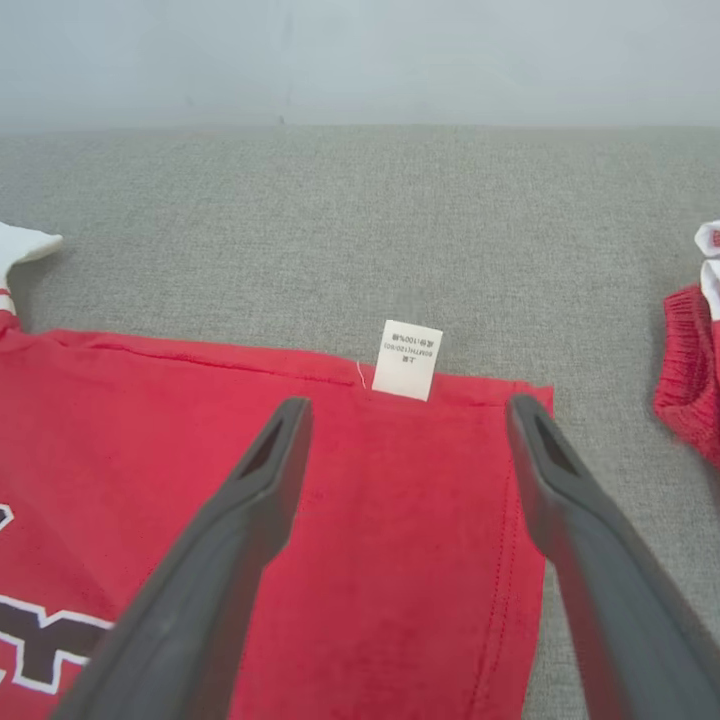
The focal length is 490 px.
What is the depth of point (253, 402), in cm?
21.7
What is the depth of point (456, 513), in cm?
19.8
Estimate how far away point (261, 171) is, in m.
0.31
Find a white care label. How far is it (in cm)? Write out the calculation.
Pixel: (409, 341)
Endpoints: (399, 394), (414, 325)
Size in the image = √((414 - 399)² + (394 - 325)²) = 71 px
Physical size ≈ 3.1 cm
Depth = focal length × physical size / size in the image = 490 × 3.1 / 71 = 21.4 cm
